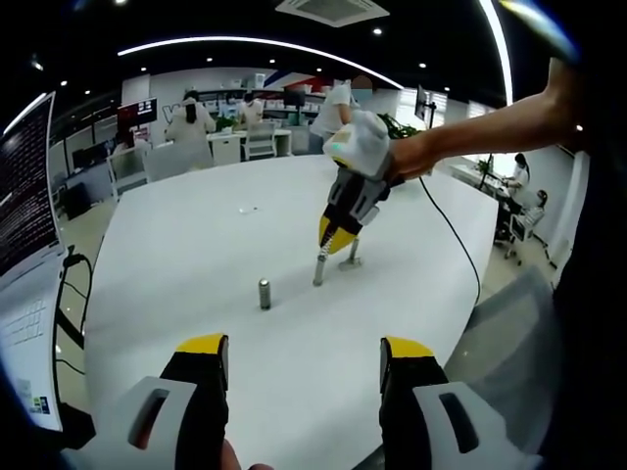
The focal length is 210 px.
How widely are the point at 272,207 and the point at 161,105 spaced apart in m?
5.830

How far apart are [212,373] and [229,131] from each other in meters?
3.746

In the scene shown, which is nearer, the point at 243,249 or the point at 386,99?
the point at 243,249

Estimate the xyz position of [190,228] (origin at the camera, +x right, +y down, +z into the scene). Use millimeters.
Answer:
(-304, -42, 475)

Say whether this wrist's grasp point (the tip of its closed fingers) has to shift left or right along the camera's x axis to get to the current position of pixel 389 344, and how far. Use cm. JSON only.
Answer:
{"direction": "right", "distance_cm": 4.0}

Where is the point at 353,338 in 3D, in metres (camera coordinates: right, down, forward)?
(0.065, 0.135, 0.272)

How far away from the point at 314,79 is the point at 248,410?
695.1 centimetres

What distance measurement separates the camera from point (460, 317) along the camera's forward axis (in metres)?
0.297

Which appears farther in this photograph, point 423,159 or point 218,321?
point 218,321

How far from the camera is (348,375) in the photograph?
0.224 meters

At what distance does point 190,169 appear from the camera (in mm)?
1072

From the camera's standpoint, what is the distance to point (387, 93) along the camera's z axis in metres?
4.722

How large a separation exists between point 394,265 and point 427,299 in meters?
0.106

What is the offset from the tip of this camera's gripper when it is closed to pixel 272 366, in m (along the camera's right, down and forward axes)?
(-0.049, 0.097, 0.113)

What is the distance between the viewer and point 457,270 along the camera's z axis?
0.412m

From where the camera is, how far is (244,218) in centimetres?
53.1

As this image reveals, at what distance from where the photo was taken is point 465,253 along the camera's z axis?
0.478 metres

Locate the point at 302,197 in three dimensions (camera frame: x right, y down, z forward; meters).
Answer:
(-0.020, -0.157, 0.675)

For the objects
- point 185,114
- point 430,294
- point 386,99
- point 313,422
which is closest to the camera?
point 313,422

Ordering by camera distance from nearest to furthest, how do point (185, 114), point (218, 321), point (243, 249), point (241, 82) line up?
point (218, 321) < point (243, 249) < point (185, 114) < point (241, 82)

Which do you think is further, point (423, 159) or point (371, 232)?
point (371, 232)

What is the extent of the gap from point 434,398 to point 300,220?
513mm

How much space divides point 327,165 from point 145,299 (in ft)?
3.490

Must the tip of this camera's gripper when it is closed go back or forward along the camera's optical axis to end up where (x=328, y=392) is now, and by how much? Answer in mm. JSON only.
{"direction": "forward", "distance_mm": 89}

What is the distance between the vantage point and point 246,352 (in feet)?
0.792

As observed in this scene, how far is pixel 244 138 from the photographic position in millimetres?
2741

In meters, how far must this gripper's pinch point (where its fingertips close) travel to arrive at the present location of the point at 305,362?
0.155
